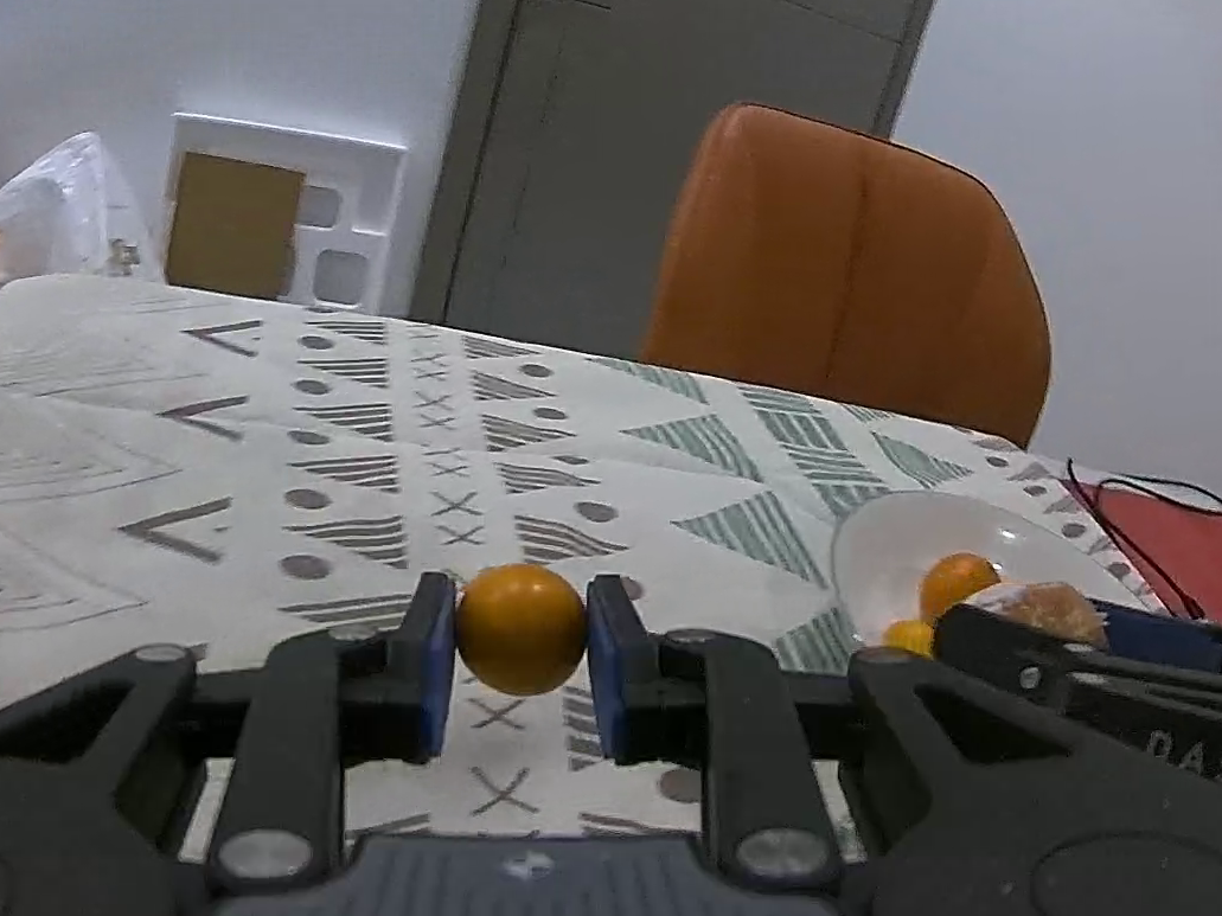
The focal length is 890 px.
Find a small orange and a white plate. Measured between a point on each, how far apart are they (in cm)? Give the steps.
Small orange: at (518, 620), depth: about 13.2 cm
White plate: at (887, 539), depth: about 37.8 cm
Difference across the image: about 17.0 cm
Depth difference = 37.8 - 13.2 = 24.6 cm
Distance = sqrt(difference across the image^2 + depth difference^2) = sqrt(17.0^2 + 24.6^2) = 29.9 cm
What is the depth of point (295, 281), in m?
1.688
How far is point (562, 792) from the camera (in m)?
0.253
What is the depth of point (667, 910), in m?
0.053
